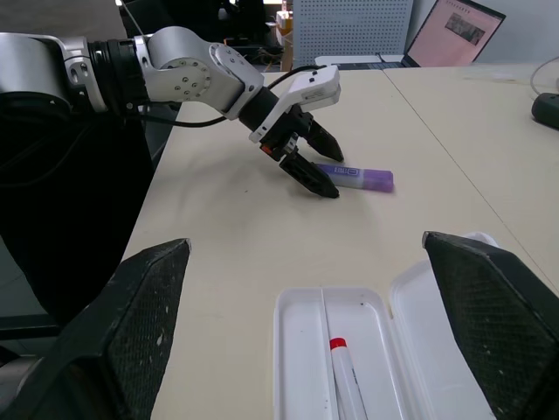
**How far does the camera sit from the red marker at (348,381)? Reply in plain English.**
9.3 inches from the camera.

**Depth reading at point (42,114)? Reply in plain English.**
11.2 inches.

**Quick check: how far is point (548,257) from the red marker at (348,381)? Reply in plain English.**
Approximately 9.7 inches.

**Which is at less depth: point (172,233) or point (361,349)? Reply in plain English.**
Point (361,349) is the nearer one.

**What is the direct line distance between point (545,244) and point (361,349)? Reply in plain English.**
Straight line: 9.4 inches.

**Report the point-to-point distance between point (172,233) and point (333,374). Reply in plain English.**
roughly 8.1 inches

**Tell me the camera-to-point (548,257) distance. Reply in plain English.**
13.0 inches.

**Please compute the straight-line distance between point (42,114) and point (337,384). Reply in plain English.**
They're about 12.4 inches apart.

